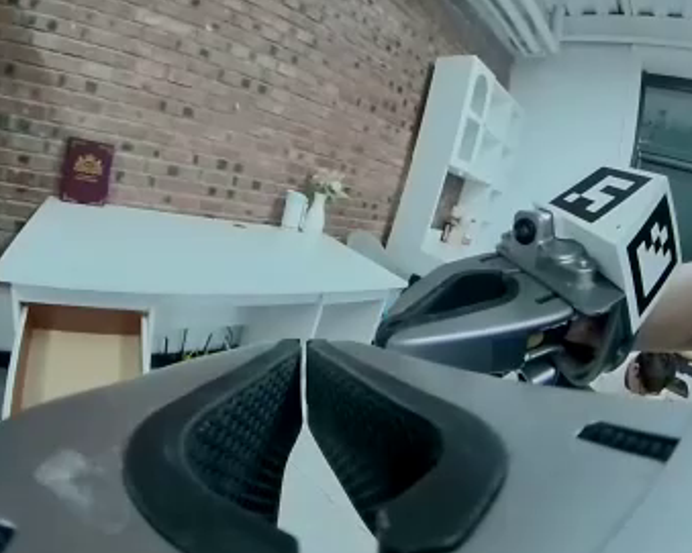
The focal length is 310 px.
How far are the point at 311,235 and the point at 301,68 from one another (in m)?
0.76

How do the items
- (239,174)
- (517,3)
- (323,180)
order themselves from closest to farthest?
(239,174), (323,180), (517,3)

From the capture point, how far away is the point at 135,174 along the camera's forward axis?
2.926 ft

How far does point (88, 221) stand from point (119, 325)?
34.1 centimetres

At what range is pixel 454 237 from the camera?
7.344 feet

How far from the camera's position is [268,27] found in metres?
0.92

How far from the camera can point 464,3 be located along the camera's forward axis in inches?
62.07

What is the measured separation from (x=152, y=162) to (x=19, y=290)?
660 millimetres

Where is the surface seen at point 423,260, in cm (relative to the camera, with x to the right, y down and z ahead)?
(42.8, -8.2, 172.6)

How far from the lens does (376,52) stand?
1303 millimetres

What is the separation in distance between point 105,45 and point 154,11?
0.689 ft

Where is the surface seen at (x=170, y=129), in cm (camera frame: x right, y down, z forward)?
(-62.2, -50.1, 89.3)

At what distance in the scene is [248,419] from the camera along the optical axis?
82 mm

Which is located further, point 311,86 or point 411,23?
point 411,23

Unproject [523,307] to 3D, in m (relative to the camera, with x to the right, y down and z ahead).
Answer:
(0.101, 0.021, 0.173)

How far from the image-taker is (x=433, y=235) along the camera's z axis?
86.09 inches

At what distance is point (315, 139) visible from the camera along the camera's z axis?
1.31 metres

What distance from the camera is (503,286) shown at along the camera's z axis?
202 mm

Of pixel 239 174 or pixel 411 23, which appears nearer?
pixel 239 174

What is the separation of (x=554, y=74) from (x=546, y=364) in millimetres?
3029

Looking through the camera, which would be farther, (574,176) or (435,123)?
(574,176)

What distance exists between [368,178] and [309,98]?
580 mm

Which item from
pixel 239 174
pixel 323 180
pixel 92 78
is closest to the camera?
pixel 92 78
